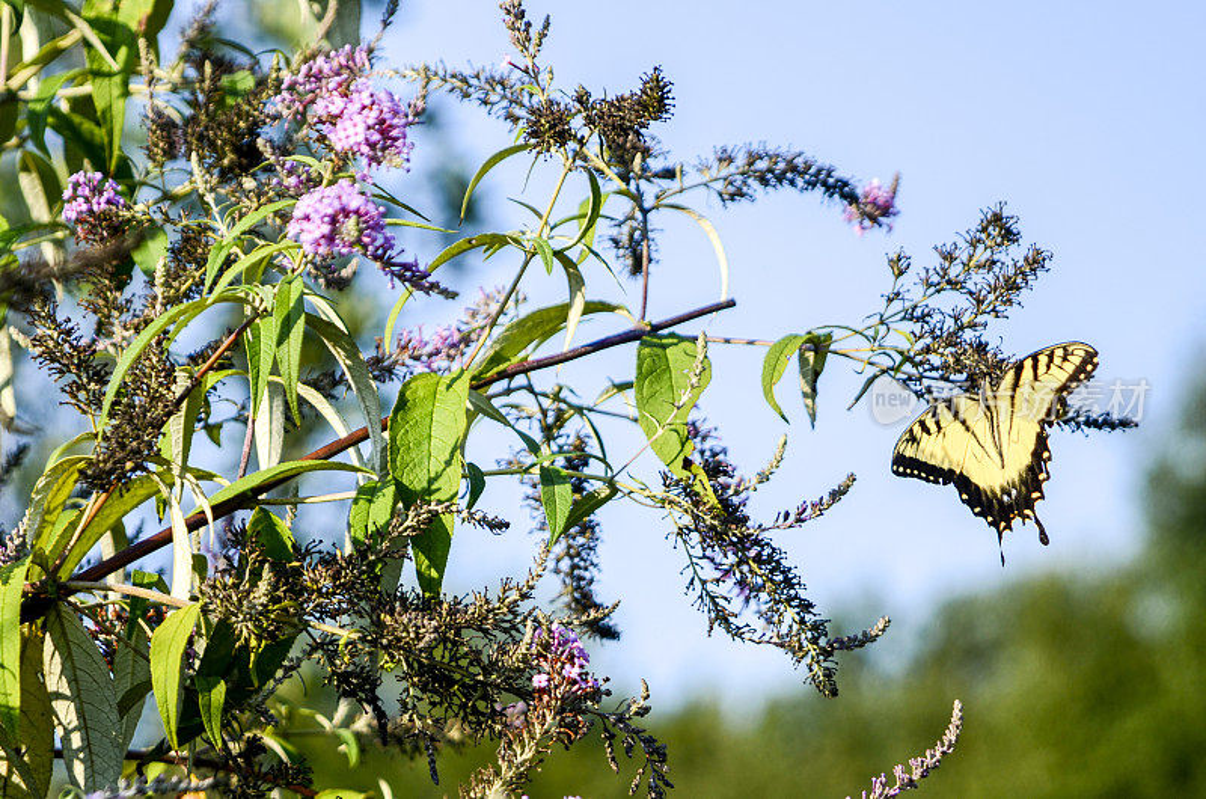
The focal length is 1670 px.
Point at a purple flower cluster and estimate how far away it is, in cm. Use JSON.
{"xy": [348, 107], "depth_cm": 77.0}
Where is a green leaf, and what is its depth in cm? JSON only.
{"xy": [430, 460], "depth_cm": 76.4}
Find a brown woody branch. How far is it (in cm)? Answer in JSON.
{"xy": [353, 439], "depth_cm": 81.4}
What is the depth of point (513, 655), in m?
0.747
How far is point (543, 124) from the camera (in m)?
0.812
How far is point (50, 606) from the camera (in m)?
0.775
